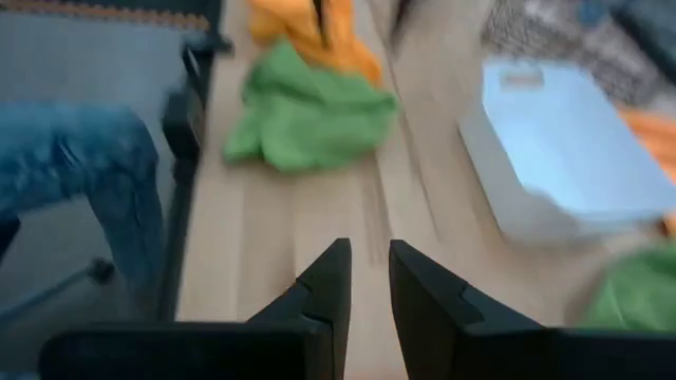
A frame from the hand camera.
From where this photo was taken, how far away is the spot at (505, 63)? Reply in plain English.
That's 37.6 centimetres.

How far off is the spot at (27, 41) from whoever took this picture? Reply in plain English.
Around 140.5 centimetres.

Depth to the spot at (617, 238), please. Reply in plain English.
The depth is 36.9 centimetres.

